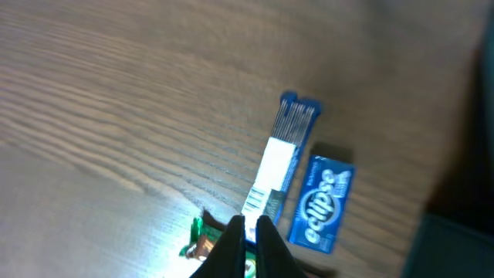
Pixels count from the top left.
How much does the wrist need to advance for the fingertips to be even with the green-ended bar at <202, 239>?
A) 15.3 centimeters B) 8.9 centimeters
B
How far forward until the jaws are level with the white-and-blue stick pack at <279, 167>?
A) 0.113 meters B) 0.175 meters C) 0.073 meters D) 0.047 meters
A
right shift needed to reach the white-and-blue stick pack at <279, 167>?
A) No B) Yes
B
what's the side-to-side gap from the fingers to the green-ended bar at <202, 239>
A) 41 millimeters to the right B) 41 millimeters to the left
B
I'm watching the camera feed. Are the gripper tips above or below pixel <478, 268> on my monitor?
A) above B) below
A
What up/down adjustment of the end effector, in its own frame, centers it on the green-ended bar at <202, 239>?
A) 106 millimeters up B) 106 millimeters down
B
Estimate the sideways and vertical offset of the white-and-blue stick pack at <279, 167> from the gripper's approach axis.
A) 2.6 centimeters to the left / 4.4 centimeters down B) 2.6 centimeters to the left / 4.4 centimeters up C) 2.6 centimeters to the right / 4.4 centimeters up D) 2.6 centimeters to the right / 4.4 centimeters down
D
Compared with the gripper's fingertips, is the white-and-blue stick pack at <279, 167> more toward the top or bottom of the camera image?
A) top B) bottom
A
